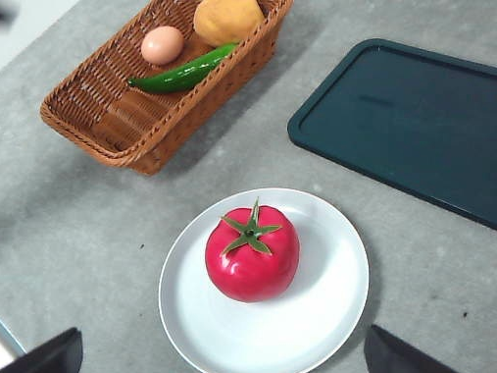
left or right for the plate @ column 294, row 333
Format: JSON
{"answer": "right"}

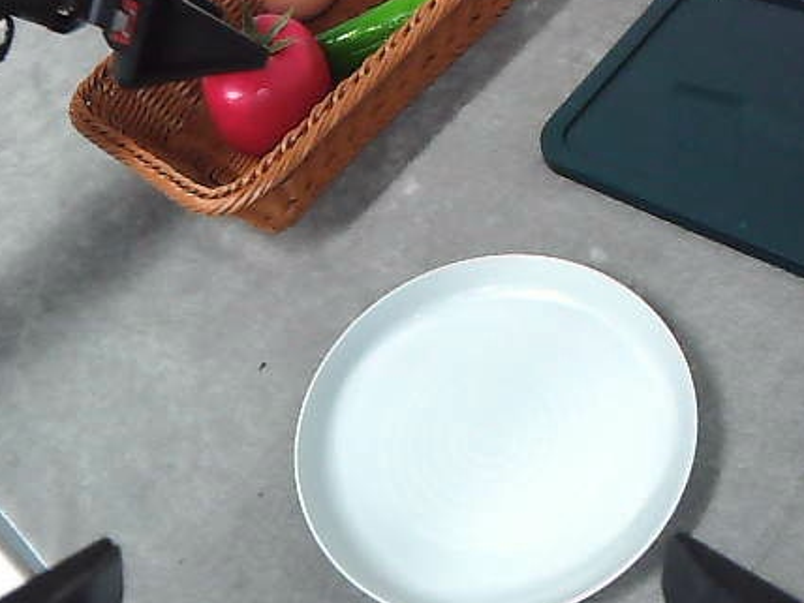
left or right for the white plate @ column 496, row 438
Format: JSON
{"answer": "right"}

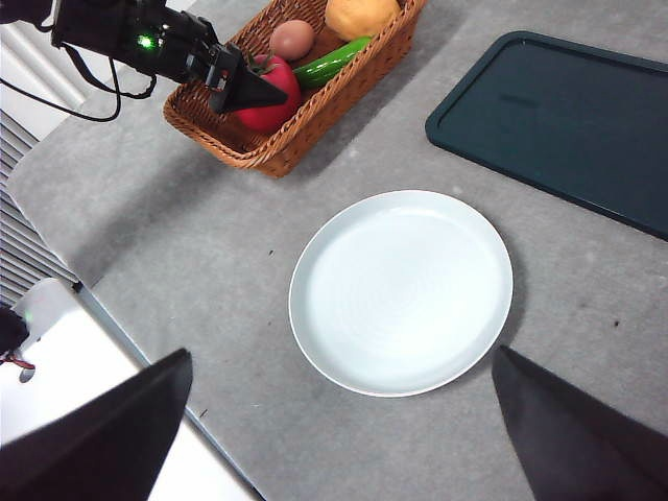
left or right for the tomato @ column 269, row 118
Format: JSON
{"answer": "left"}

